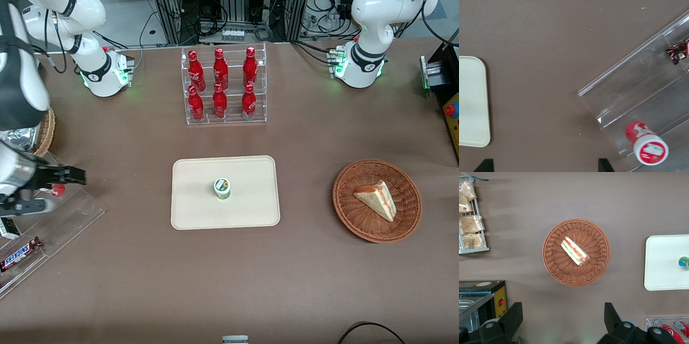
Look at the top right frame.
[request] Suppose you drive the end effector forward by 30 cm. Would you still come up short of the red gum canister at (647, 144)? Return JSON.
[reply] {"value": false}
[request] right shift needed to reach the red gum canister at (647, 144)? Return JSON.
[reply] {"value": true}
